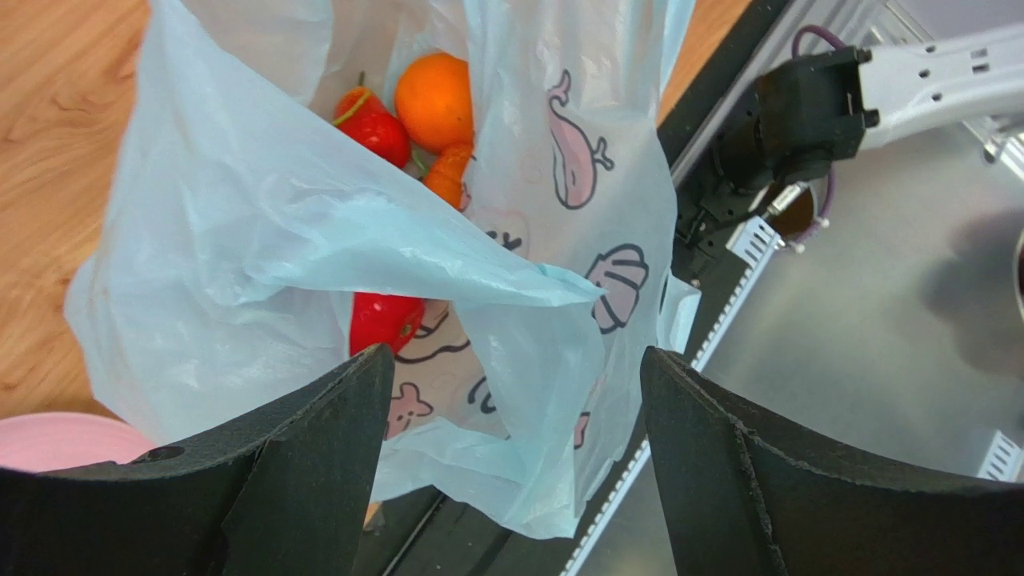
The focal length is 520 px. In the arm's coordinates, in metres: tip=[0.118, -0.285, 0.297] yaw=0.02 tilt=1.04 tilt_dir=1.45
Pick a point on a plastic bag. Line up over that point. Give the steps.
Plastic bag: pixel (265, 221)
Spot straight below the gripper: (436, 366)
Gap right in the image ~ -0.083 m
Gap up in the image ~ 0.052 m
Image right, in the arm's axes = (cos(yaw), sin(yaw)) = (cos(0.02), sin(0.02)) = (1.000, 0.020)
Image up, in the arm's axes = (-sin(yaw), cos(yaw)) = (-0.020, 1.000)
Move = gap right * image right + gap up * image up = -0.083 * (1.000, 0.020) + 0.052 * (-0.020, 1.000) = (-0.084, 0.050) m
New position = tip + move = (0.118, -0.285) + (-0.084, 0.050) = (0.034, -0.235) m
Distance to move = sqrt((-0.084)**2 + 0.050**2) = 0.098 m
Lined up already (within 0.02 m)? 0.098 >= 0.02, so no
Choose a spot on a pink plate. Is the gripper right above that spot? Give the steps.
Pink plate: pixel (51, 441)
Spot straight below the gripper: (436, 366)
Gap right in the image ~ -0.255 m
Gap up in the image ~ -0.054 m
Image right, in the arm's axes = (cos(yaw), sin(yaw)) = (cos(0.02), sin(0.02)) = (1.000, 0.020)
Image up, in the arm's axes = (-sin(yaw), cos(yaw)) = (-0.020, 1.000)
Move = gap right * image right + gap up * image up = -0.255 * (1.000, 0.020) + (-0.054) * (-0.020, 1.000) = (-0.254, -0.059) m
New position = tip + move = (0.118, -0.285) + (-0.254, -0.059) = (-0.136, -0.344) m
Distance to move = sqrt((-0.254)**2 + (-0.059)**2) = 0.261 m
Lined up (within 0.02 m)? 0.261 >= 0.02, so no
